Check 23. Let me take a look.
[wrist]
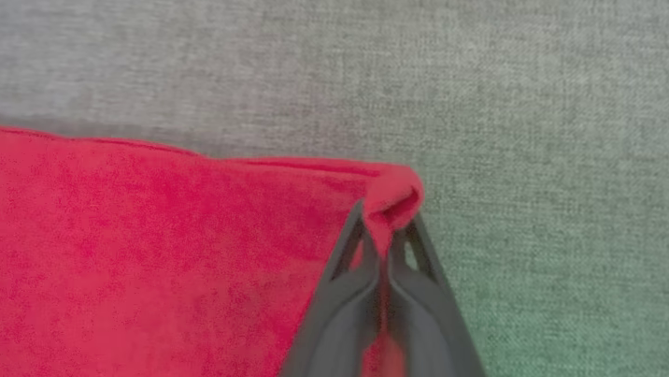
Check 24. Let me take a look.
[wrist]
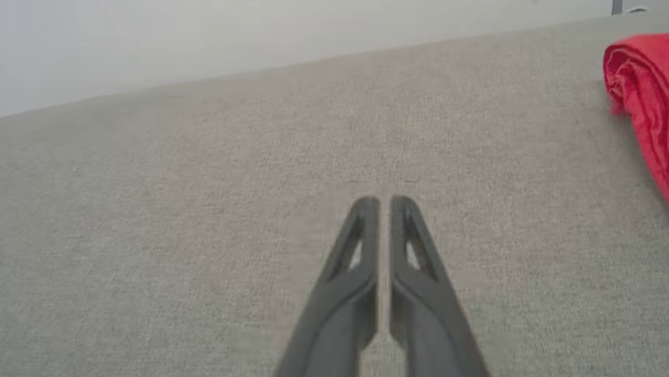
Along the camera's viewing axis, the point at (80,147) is 43.2 cm out.
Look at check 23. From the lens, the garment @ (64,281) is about 12.9 cm away.
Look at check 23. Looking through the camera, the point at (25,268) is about 13.1 cm away.
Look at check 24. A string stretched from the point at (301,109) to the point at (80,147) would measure 21.0 cm.
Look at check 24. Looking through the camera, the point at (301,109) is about 36.9 cm away.
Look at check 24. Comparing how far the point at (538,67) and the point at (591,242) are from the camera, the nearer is the point at (591,242).
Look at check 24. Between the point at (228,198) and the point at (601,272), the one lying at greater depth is the point at (228,198).
